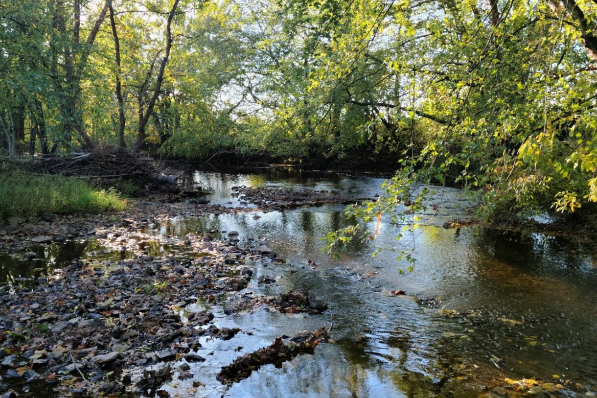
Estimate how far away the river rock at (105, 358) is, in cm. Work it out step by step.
Edge pixels: (92, 362), (119, 353)
Real size ≈ 34.2 cm
Size in pixels = √((119 − 92)² + (362 − 353)²) = 28 px
Focal length ≈ 440 px
Distance from the camera = focal length × real size / size in pixels = 440 × 34.2 / 28 = 537.4 cm
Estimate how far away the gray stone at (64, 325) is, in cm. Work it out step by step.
Edge pixels: (51, 331), (79, 317)
Real size ≈ 42.4 cm
Size in pixels = √((79 − 51)² + (331 − 317)²) = 31 px
Distance from the camera = focal length × real size / size in pixels = 440 × 42.4 / 31 = 601.8 cm
